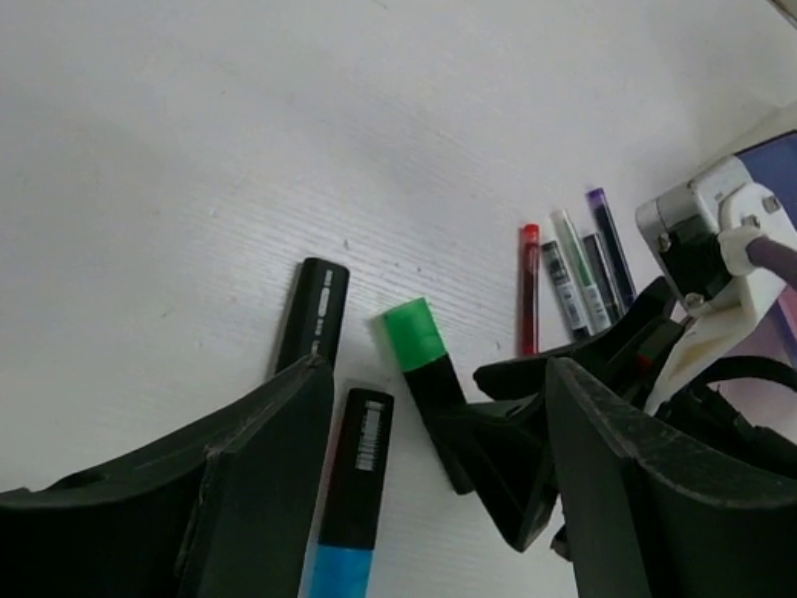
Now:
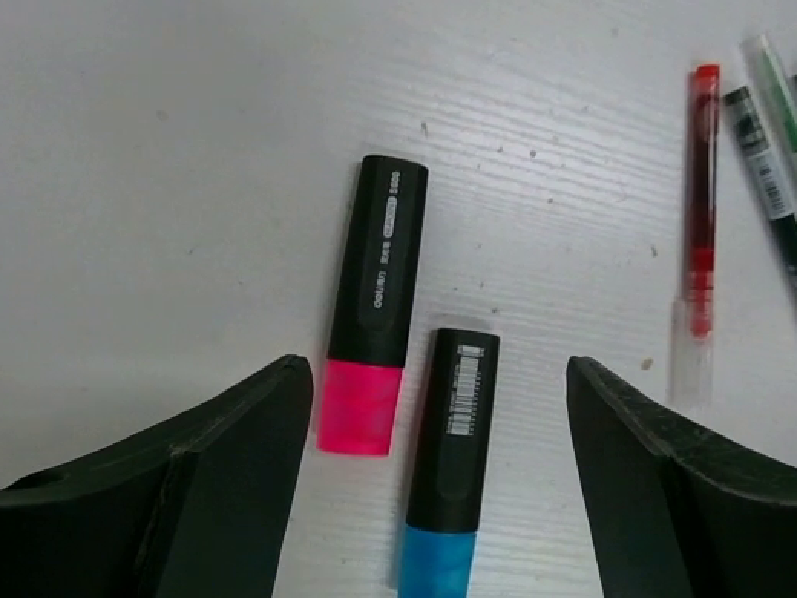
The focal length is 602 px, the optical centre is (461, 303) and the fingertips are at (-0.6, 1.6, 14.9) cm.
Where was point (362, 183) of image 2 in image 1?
[303, 277]
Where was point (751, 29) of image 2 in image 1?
[556, 206]
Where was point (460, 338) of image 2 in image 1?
[367, 395]
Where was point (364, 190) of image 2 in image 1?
[304, 282]
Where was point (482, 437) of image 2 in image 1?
[380, 473]
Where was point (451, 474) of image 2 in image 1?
[357, 500]
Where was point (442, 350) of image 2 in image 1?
[352, 405]
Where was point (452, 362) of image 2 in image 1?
[361, 413]
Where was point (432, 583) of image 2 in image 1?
[339, 593]
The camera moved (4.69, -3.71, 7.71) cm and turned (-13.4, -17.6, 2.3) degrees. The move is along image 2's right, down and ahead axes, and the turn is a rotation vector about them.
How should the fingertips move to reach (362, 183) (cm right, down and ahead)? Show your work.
Same point in image 1: (303, 277)
Lens distortion: small
Corrected for the turn = (303, 277) rotated by (13.4, 17.6, -2.3) degrees = (486, 137)
Disparity in x = 486 - 362 = 124 px
Pixels from centre = 486 - 461 = 25 px
Depth = (focal length * move right - pixels from centre * move ahead) / disparity = (602 * 4.69 - 25 * 7.71) / 124 = (2823.38 - 192.75) / 124 = 2630.63 / 124 = 21.2 cm
Right of the camera = (x - centre x) * depth / focal length = (362 - 461) * 21.2 / 602 = -3.5 cm
Down from the camera = (y - centre y) * depth / focal length = (183 - 303) * 21.2 / 602 = -4.2 cm
Offset = (right, down, depth) - fingertips = (-3.5, -4.2, 21.2) - (-0.6, 1.6, 14.9) = (-2.9, -5.8, 6.3) cm
Would the fingertips close on that exact spot? no
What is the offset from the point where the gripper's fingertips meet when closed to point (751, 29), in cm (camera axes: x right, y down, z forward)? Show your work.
Same point in image 1: (556, 206)
Lens distortion: small, but there's too little parallax to triangulate reliably
Depth by eye ≈ 25.7 cm
Right of the camera ≈ 12.6 cm
Down from the camera ≈ -11.8 cm
Offset = (right, down, depth) - fingertips = (12.6, -11.8, 25.7) - (-0.6, 1.6, 14.9) = (13.2, -13.4, 10.8) cm
Would the fingertips close on that exact spot? no
